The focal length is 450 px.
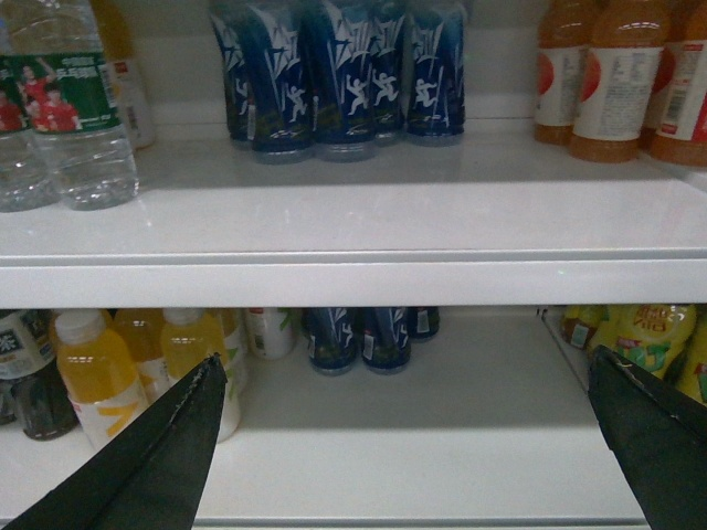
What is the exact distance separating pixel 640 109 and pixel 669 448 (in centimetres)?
44.3

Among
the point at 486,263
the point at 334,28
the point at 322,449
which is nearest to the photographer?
the point at 486,263

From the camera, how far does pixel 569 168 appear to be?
0.438 metres

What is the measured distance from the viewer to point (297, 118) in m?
0.458

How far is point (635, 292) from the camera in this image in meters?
0.293

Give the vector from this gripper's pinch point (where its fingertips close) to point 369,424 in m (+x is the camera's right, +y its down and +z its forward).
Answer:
(0.001, 0.162, 0.446)

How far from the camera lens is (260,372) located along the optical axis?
0.625 metres

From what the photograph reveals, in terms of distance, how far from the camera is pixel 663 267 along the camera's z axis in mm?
286

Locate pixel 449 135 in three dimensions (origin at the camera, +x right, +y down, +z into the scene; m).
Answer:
(0.100, -0.162, 0.509)

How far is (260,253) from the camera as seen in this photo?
0.295 m

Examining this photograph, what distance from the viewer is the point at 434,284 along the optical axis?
0.294 meters

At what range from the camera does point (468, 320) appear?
2.355 feet

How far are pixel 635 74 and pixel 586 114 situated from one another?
0.052 metres

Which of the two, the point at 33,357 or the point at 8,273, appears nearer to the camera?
the point at 8,273

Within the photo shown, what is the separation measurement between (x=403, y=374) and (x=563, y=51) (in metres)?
0.434

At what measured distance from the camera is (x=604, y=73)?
41.1cm

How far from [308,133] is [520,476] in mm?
441

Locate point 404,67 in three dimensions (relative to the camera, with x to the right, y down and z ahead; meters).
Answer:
(0.050, -0.242, 0.513)

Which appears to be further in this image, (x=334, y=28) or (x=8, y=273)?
(x=334, y=28)

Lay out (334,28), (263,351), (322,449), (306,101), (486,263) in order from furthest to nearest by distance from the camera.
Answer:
(263,351), (322,449), (306,101), (334,28), (486,263)

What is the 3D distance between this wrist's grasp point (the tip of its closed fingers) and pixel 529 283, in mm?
218

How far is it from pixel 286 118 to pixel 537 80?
312 mm

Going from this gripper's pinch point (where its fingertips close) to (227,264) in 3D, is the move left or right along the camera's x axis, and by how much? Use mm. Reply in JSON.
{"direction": "left", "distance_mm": 97}

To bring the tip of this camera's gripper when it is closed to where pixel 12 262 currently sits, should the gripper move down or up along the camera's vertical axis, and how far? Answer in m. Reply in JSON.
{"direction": "up", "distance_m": 0.032}

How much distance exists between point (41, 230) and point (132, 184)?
7.8 centimetres

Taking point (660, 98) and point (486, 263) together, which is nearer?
point (486, 263)

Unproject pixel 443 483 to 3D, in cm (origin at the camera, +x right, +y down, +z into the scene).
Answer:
(8.9, 22.6, 48.0)
